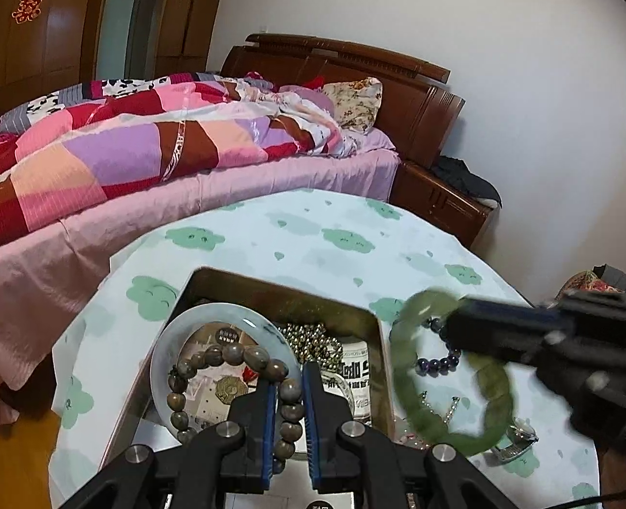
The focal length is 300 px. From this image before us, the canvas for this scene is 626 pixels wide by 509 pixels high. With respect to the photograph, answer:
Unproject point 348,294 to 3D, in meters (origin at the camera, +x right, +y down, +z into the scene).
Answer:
(0.037, 0.041, 0.306)

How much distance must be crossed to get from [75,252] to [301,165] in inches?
30.82

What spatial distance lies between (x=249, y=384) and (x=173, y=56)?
11.087 feet

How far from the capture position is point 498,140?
1.388 m

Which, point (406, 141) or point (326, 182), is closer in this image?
point (326, 182)

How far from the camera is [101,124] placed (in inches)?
25.65

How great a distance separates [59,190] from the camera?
468 mm

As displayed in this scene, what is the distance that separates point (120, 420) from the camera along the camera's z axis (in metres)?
0.102

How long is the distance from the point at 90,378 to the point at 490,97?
1950 mm

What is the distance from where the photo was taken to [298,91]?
55.27 inches

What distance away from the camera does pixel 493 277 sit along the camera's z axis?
1.380ft

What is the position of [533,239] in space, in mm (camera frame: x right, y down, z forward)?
(1307, -140, 1408)

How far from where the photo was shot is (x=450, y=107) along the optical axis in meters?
1.371

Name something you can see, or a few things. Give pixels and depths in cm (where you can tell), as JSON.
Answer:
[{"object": "brown bead bracelet", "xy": [230, 352]}, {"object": "green bangle", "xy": [453, 386]}, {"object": "open metal tin", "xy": [283, 289], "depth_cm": 22.2}, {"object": "pale jade bangle", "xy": [167, 347]}, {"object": "watch", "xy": [516, 439], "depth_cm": 18.5}]

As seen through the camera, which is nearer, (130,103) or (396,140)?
(130,103)

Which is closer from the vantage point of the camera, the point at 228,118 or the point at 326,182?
the point at 228,118

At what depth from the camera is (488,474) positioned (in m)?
0.167

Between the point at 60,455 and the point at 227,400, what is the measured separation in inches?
5.00
